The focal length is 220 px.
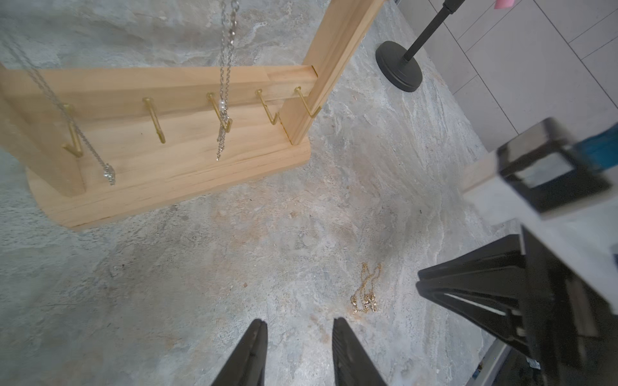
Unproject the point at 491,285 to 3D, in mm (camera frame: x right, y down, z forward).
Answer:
(139, 57, 156)

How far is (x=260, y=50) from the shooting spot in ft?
1.005

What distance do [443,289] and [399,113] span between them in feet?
1.063

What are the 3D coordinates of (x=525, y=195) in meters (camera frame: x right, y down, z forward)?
(0.120, -0.003, 0.115)

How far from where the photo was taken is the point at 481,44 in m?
0.508

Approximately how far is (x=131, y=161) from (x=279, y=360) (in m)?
0.211

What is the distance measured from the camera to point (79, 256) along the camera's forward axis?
6.39 inches

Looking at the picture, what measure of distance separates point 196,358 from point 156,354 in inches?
1.11

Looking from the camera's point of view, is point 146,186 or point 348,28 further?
point 146,186

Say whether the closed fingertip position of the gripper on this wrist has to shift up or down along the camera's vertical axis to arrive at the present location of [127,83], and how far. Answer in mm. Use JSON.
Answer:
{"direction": "up", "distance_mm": 116}

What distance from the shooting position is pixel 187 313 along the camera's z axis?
0.177 metres

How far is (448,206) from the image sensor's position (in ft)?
1.218

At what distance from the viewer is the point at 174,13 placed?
269mm

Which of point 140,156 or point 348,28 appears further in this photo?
point 140,156

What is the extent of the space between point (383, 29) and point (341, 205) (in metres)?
0.457

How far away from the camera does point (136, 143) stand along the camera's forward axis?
19.8 cm

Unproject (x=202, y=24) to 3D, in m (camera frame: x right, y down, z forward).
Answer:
(-0.127, -0.217, 0.281)

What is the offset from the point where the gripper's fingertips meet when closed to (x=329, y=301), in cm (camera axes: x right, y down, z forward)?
(3.1, 4.8, 13.2)

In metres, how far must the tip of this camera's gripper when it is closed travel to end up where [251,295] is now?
0.118

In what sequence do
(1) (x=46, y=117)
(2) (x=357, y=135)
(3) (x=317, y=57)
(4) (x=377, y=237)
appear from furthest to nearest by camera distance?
(2) (x=357, y=135), (4) (x=377, y=237), (3) (x=317, y=57), (1) (x=46, y=117)

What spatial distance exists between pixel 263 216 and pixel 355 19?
6.95 inches

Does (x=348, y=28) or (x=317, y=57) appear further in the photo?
(x=317, y=57)

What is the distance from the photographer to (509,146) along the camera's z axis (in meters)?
0.126

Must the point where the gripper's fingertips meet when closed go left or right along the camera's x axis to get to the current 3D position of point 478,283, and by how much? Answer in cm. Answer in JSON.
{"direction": "right", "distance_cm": 13.6}

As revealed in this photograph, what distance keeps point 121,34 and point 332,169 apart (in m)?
0.274

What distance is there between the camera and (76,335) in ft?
0.485

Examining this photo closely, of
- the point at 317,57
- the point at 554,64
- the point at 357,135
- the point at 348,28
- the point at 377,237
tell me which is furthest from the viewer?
the point at 554,64
